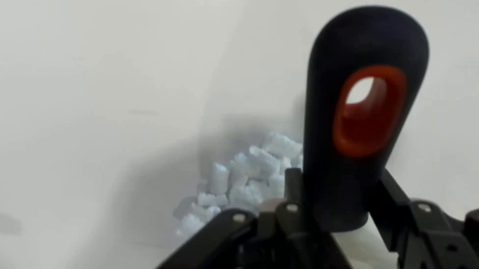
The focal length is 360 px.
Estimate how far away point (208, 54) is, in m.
0.293
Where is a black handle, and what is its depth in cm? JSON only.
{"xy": [370, 42], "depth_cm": 10.0}
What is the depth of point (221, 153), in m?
0.323
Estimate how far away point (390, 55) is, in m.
0.102
